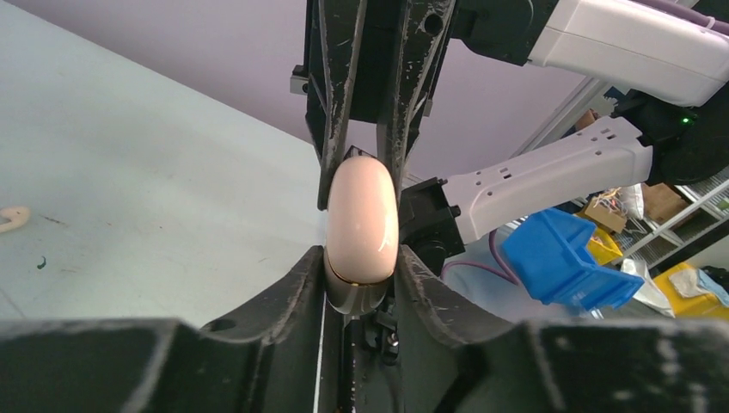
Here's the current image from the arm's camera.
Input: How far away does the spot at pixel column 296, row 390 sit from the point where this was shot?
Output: The spot at pixel column 296, row 390 sits about 78 mm away.
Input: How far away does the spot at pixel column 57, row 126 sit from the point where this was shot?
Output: The spot at pixel column 57, row 126 sits about 397 mm away.
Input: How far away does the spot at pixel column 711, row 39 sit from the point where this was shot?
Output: The spot at pixel column 711, row 39 sits about 279 mm away.
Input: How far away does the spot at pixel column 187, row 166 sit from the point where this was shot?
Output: The spot at pixel column 187, row 166 sits about 456 mm away.
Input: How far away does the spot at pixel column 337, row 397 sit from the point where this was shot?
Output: The spot at pixel column 337, row 397 sits about 360 mm away.
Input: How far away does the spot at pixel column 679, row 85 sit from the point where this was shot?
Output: The spot at pixel column 679, row 85 sits about 299 mm away.
